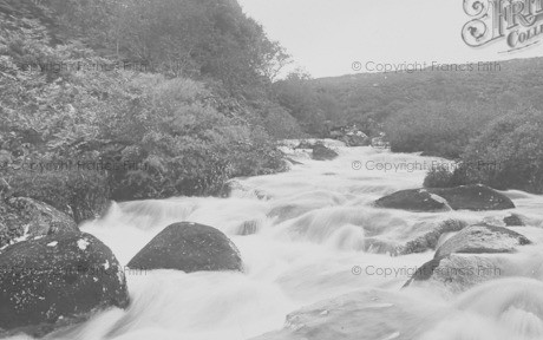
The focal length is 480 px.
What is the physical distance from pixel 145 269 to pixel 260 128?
10.2 m

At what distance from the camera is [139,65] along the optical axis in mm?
19723

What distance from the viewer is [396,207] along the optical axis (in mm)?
9153

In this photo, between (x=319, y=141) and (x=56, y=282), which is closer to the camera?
(x=56, y=282)

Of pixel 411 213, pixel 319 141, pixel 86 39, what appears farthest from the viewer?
pixel 319 141

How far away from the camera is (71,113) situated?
12.0 m

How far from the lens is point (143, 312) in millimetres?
5652

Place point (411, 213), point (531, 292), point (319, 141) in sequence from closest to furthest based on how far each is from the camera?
point (531, 292), point (411, 213), point (319, 141)

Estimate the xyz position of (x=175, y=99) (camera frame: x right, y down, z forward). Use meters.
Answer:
(-2.62, -1.92, 13.04)

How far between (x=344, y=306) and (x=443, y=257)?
1524 mm

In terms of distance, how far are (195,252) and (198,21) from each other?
58.0ft

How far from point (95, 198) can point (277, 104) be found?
16854 millimetres

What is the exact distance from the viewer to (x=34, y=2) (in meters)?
21.1

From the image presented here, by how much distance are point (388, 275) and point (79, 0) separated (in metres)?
21.8

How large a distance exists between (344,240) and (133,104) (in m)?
6.39

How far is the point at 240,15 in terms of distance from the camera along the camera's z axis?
25635mm

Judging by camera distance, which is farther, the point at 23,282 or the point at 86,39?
the point at 86,39

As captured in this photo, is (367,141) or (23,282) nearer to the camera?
(23,282)

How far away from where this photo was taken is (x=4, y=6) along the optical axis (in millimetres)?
19295

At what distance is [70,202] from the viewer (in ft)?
30.0

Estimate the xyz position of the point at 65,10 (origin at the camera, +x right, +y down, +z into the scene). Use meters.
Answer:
(-9.43, -7.32, 21.81)

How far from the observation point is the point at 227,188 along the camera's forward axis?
38.5 feet

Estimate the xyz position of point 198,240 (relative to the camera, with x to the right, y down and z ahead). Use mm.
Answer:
(-1035, 1000, 6835)
